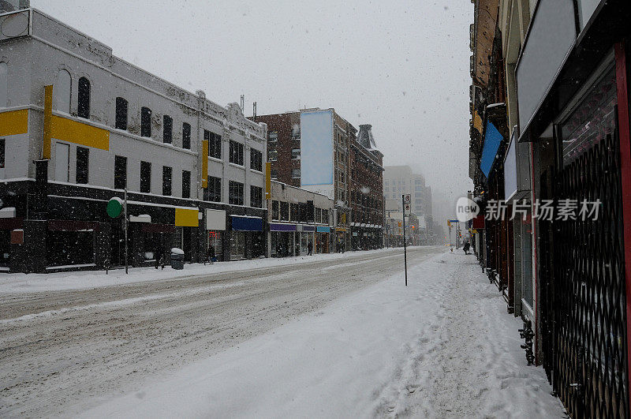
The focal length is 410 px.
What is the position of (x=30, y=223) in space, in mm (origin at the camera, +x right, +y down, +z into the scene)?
(-13577, 676, 19656)

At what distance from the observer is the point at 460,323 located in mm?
7895

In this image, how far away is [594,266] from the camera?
3.04 metres

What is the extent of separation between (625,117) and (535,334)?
3.74 m

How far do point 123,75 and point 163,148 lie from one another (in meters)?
5.24

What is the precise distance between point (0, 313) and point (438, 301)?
33.7 ft

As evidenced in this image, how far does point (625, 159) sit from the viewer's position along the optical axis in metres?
2.35

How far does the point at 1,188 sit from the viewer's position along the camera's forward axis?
2009 cm

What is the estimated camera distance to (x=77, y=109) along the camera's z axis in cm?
2209

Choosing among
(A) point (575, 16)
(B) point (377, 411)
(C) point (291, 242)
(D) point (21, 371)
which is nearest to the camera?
(A) point (575, 16)

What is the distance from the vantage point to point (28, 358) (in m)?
5.57

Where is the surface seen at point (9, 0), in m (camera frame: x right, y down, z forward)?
(-18.59, -12.68, 25.05)

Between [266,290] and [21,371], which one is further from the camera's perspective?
[266,290]

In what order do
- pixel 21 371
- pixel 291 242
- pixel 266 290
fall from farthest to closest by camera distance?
pixel 291 242 → pixel 266 290 → pixel 21 371

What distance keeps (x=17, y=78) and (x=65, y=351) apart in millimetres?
19885

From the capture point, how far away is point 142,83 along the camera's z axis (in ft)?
87.5

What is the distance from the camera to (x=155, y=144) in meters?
27.6

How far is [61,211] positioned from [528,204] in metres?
21.3

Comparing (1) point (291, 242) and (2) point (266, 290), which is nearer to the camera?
(2) point (266, 290)

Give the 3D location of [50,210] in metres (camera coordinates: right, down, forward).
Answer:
(-12.95, 0.04, 20.20)

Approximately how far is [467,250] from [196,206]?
31.3 meters

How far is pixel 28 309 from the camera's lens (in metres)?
9.62

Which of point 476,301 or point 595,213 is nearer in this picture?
point 595,213
